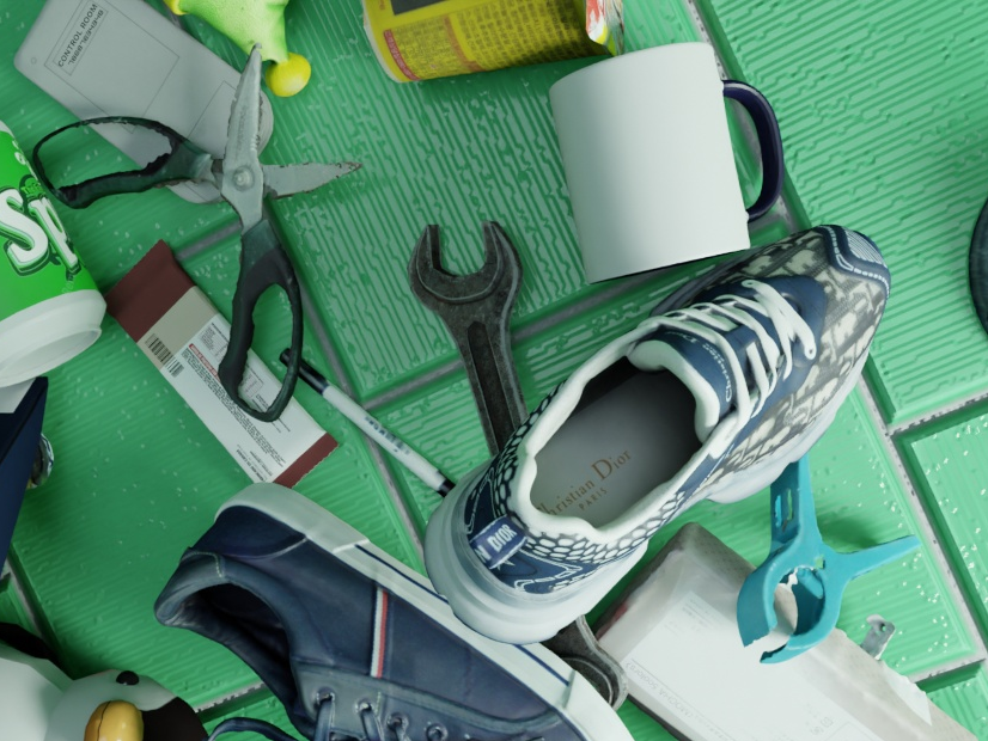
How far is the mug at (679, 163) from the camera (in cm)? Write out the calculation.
Edges: (565, 178), (779, 131)
True span across the view ~ 10.7 cm
Span in the image = sqrt((779 - 565)**2 + (178 - 131)**2) = 219 px
Focal length ~ 1100 px
Distance from the camera = focal length * true span / span in the image = 1100 * 10.7 / 219 = 53.7 cm
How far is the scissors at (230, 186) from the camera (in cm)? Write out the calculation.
Edges: (51, 130), (288, 405)
True span across the view ~ 20.1 cm
Span in the image = sqrt((288 - 51)**2 + (405 - 130)**2) = 363 px
Distance from the camera = focal length * true span / span in the image = 1100 * 20.1 / 363 = 60.9 cm
